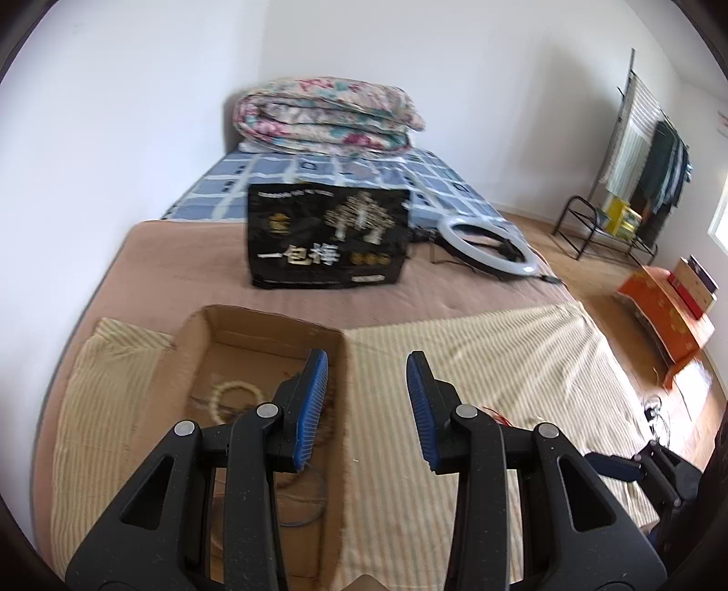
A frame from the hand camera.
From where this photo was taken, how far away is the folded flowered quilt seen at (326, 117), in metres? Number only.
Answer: 0.929
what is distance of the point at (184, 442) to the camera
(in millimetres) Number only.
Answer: 61
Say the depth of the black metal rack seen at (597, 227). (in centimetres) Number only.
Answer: 134.8
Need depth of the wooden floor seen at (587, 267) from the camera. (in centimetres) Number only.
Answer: 149.6
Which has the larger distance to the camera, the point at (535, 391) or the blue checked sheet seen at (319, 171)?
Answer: blue checked sheet seen at (319, 171)
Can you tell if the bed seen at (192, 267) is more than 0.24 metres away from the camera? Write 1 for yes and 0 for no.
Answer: 1
